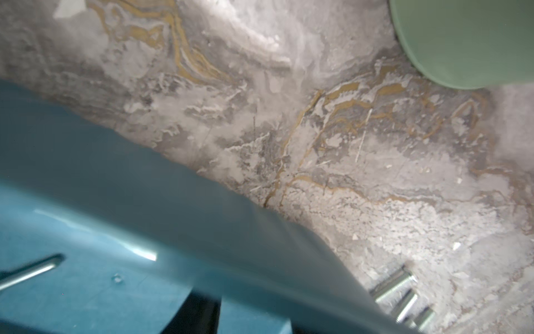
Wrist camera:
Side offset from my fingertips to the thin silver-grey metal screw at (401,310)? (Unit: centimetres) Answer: Roughly 10.3 cm right for the thin silver-grey metal screw at (401,310).
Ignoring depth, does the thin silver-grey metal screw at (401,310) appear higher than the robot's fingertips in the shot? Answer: No.
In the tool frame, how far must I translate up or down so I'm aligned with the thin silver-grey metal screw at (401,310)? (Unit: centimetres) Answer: In gripper coordinates, the vertical correction needed to align with the thin silver-grey metal screw at (401,310) is 5.8 cm down.
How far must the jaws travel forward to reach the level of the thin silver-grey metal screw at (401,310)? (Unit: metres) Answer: Around 0.015 m forward.
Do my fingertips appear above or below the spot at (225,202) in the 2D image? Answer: In the 2D image, the fingertips are below the spot at (225,202).
